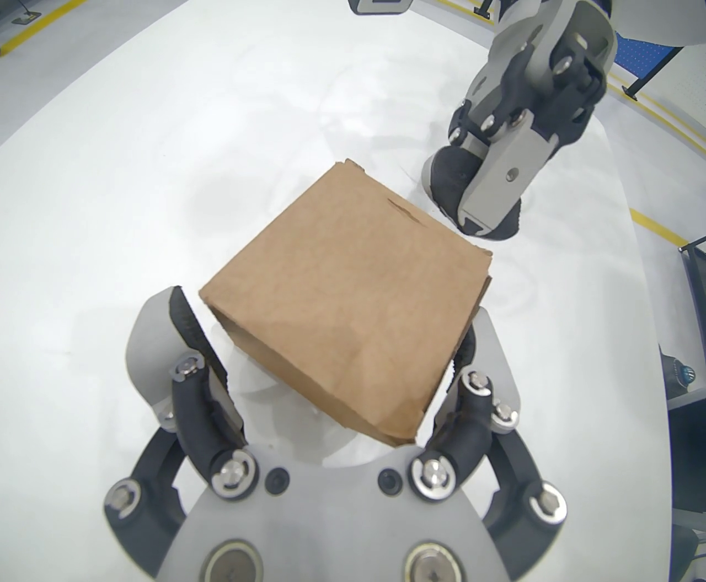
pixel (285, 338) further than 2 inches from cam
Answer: Yes
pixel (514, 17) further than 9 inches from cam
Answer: No
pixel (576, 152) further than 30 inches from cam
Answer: No
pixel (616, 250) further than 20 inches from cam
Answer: No
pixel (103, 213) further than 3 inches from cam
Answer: Yes
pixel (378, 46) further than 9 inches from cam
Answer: Yes
